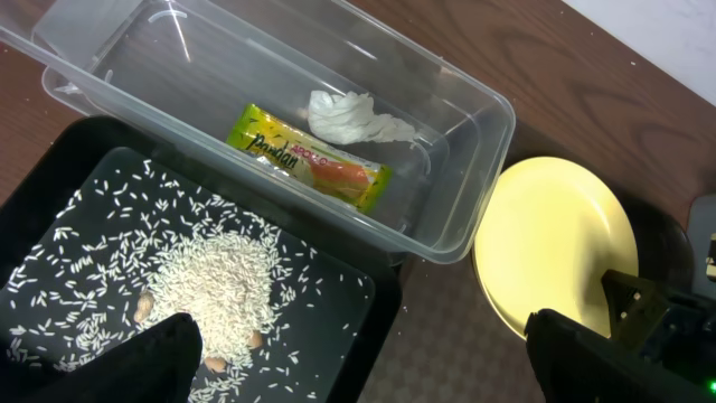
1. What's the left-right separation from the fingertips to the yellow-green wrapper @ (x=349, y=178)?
10 mm left
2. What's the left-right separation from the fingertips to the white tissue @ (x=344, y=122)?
14 mm left
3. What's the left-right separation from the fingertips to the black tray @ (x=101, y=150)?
203 mm left
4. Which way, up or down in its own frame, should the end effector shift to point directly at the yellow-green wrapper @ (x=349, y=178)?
down
